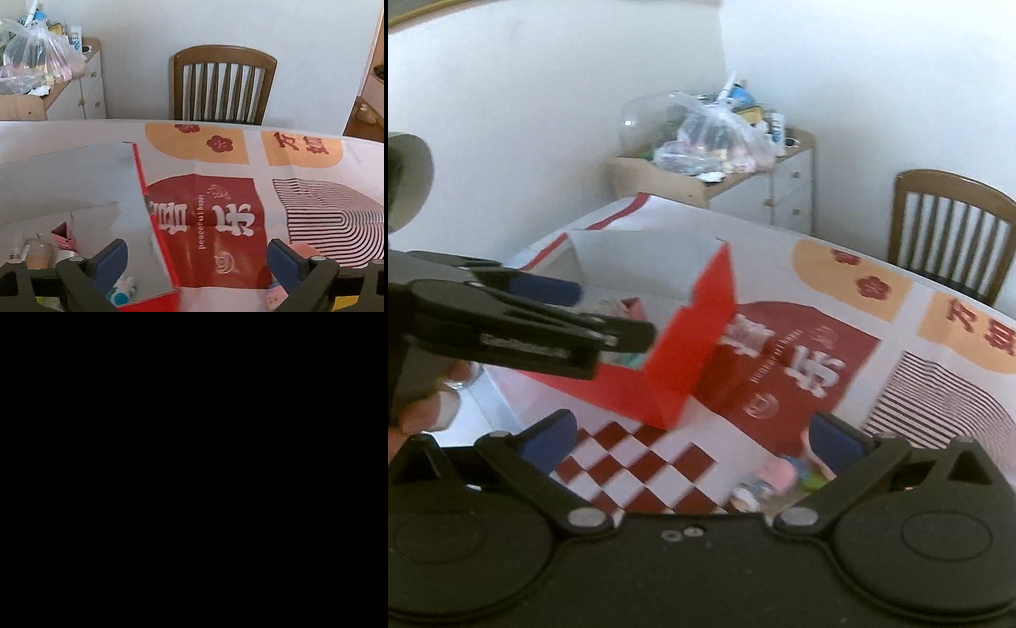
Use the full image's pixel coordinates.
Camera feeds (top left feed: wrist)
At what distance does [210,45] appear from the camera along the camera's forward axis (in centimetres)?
108.2

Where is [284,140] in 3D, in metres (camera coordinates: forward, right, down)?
(0.587, 0.203, -0.034)

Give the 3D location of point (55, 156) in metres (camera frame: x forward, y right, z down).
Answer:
(0.331, -0.176, -0.001)

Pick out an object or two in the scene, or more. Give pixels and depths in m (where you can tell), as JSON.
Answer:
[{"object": "low cabinet", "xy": [86, 92], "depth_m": 0.945}, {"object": "printed cloth", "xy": [212, 212], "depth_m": 0.401}, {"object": "counter", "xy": [330, 190], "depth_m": 0.471}, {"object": "red-and-white cardboard box", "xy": [141, 204]}, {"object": "wooden chair", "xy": [225, 86], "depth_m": 1.215}]

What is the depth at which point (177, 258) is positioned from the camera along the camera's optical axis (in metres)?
0.345

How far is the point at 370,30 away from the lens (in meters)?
1.042

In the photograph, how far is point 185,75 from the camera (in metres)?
1.143

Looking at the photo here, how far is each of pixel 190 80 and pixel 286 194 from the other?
0.814 metres

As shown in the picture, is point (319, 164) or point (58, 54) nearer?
point (319, 164)

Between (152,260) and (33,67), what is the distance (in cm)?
65.6

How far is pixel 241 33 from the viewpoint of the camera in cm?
108.6

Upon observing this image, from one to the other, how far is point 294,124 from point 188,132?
3.120 ft

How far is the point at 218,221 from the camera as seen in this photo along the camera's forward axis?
395 mm

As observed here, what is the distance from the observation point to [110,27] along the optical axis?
1047 mm

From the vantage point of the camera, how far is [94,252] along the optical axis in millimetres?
340

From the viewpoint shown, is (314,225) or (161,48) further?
(161,48)

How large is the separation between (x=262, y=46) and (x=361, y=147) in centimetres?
69.6

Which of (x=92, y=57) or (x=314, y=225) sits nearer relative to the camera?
(x=314, y=225)
